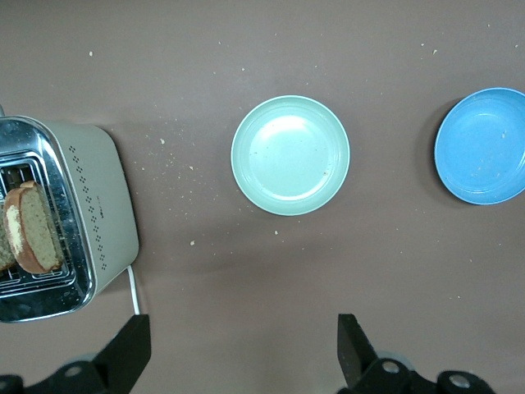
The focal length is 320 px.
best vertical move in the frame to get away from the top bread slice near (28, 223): down
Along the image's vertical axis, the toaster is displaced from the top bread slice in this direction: up.
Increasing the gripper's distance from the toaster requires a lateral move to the right.
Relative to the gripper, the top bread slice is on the left.
